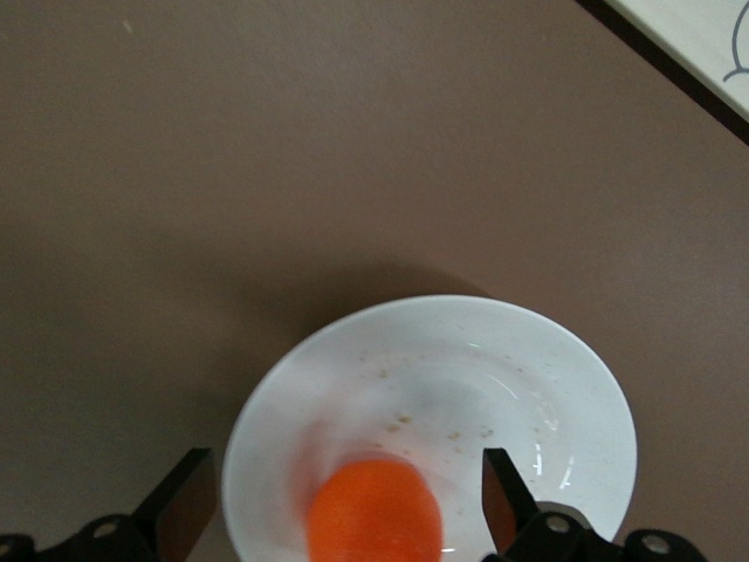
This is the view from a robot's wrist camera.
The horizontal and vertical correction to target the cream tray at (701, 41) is 6.7in to the right and 7.0in up.
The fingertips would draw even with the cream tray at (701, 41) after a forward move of 3.0in.
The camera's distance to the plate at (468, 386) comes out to 10.0in.
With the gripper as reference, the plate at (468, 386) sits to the right.
